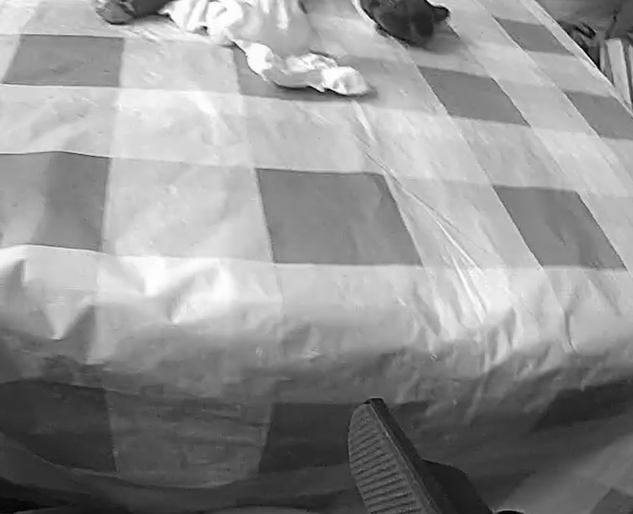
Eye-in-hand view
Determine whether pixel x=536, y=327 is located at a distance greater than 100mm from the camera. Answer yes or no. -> Yes.
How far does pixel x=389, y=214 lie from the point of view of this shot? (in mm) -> 229
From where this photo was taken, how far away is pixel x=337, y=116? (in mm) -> 271
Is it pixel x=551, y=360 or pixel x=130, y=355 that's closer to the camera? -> pixel x=130, y=355
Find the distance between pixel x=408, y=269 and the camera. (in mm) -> 209
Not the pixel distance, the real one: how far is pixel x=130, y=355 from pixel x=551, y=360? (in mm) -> 149
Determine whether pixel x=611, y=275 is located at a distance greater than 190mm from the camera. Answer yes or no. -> Yes.
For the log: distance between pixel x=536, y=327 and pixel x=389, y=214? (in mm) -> 71
